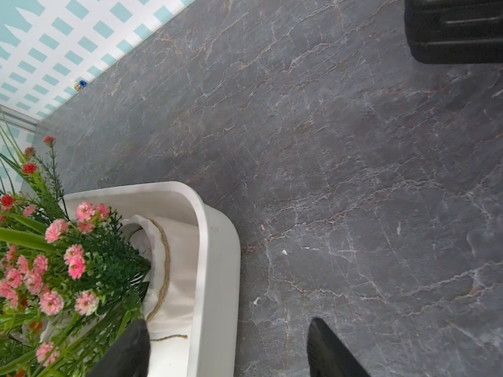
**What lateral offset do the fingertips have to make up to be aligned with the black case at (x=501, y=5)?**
0.135 metres right

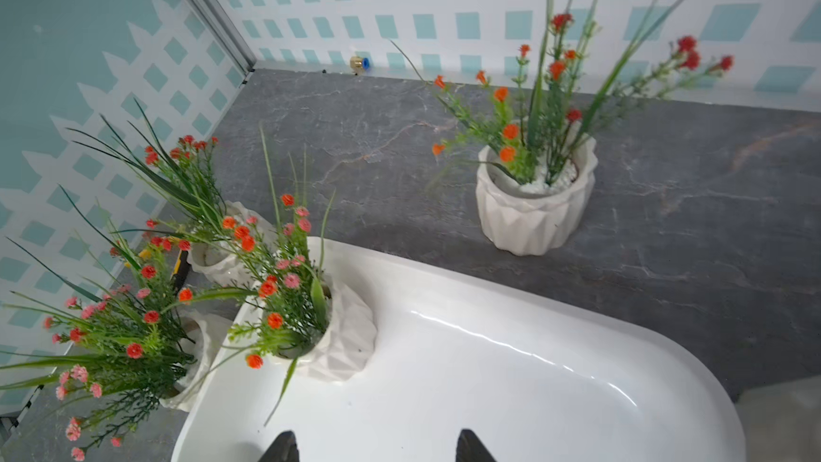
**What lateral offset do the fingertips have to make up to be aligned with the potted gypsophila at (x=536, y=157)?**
0.115 metres right

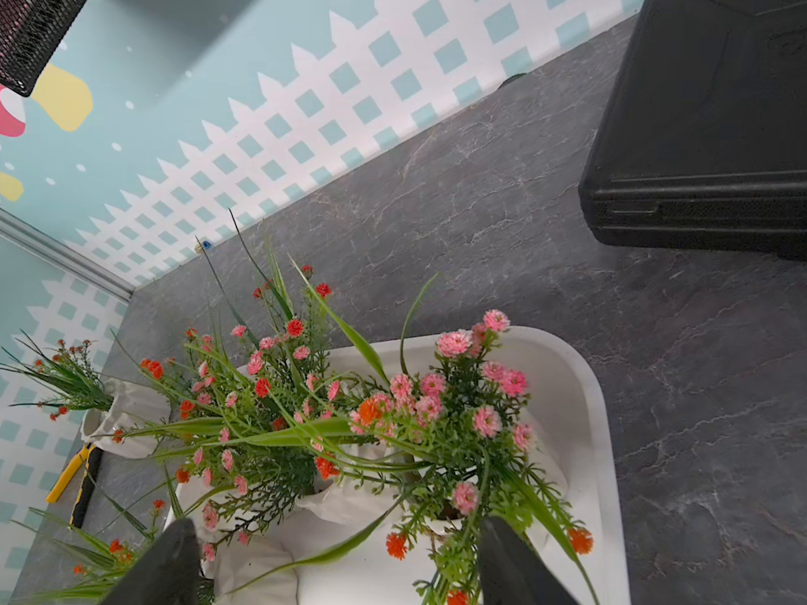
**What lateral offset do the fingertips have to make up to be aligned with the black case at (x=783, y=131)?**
0.230 metres right

